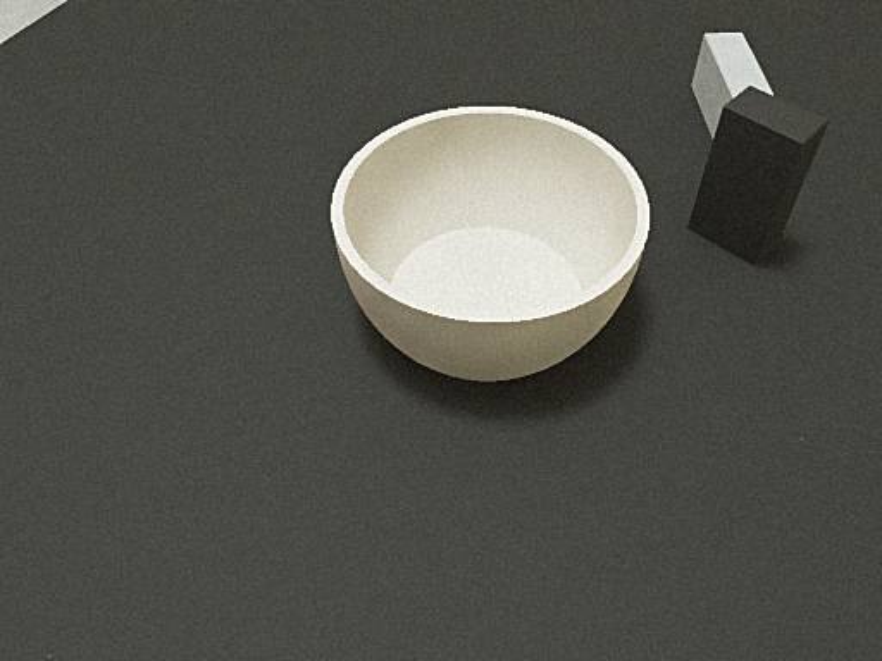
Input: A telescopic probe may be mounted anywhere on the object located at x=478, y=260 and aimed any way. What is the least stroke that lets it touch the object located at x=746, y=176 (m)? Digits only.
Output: 0.045
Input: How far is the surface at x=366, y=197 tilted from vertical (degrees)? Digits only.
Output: 7
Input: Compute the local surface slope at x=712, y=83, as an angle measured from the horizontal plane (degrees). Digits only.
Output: 90
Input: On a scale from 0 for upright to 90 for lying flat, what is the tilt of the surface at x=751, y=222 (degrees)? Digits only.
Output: 0
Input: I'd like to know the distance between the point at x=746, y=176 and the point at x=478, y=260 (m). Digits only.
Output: 0.123
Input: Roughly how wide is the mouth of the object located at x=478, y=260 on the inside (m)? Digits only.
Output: 0.117
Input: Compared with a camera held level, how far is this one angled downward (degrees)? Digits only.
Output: 51
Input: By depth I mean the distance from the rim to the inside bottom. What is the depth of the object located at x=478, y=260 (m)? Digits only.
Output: 0.056
